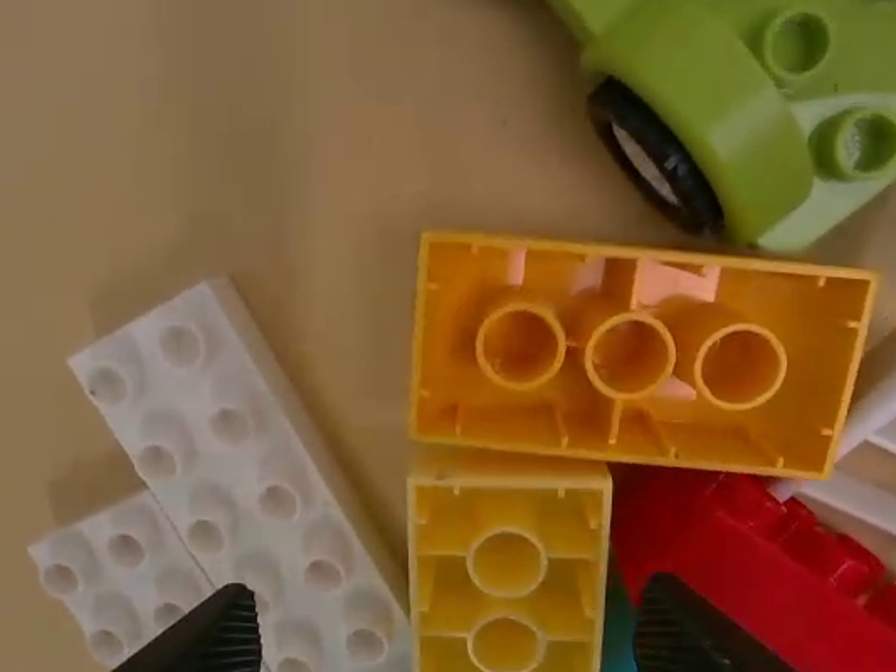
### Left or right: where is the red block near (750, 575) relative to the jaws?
right

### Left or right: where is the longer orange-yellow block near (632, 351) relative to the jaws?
right

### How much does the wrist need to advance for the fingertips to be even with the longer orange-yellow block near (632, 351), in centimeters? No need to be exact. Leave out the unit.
2

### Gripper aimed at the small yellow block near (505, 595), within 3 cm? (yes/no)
Yes.

